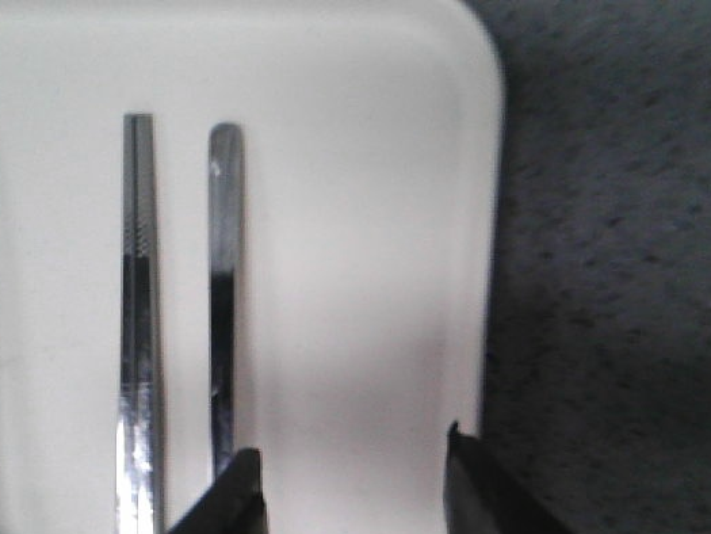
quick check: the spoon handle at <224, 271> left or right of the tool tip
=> left
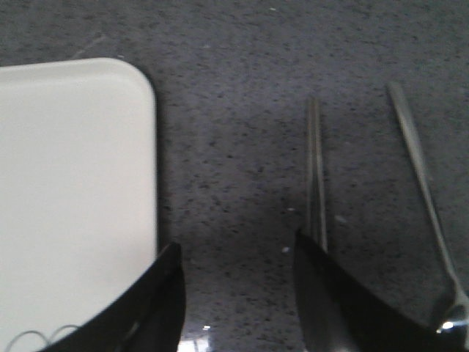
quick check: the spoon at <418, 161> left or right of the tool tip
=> right
